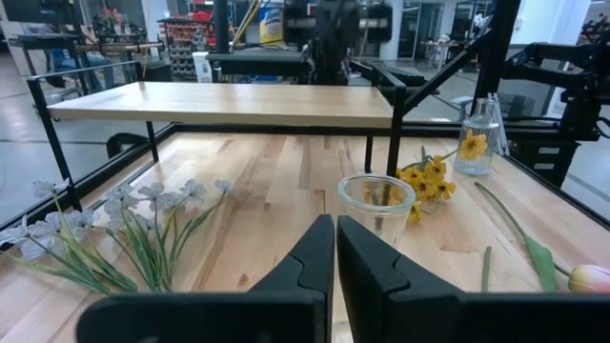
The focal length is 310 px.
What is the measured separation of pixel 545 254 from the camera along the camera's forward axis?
1.201ft

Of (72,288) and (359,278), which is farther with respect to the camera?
(72,288)

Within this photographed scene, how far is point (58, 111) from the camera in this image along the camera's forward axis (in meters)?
0.441

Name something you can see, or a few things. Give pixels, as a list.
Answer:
- vase [376, 199]

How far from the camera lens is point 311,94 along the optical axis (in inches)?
21.68

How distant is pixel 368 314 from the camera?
0.069m

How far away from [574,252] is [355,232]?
43.1cm

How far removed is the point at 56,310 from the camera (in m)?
0.297

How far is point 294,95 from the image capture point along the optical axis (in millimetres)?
554

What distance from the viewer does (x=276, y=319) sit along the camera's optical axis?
3.5 cm

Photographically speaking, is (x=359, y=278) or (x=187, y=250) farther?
(x=187, y=250)

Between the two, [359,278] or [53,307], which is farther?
[53,307]

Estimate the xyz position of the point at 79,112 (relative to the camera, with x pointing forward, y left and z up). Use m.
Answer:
(0.455, 0.340, 0.092)

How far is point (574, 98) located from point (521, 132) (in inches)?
5.45

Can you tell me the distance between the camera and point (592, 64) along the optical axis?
67.9 centimetres

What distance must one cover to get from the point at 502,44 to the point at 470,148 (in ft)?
0.881

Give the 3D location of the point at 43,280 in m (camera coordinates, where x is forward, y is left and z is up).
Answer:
(0.332, 0.287, -0.115)

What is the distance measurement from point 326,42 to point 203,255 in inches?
18.92
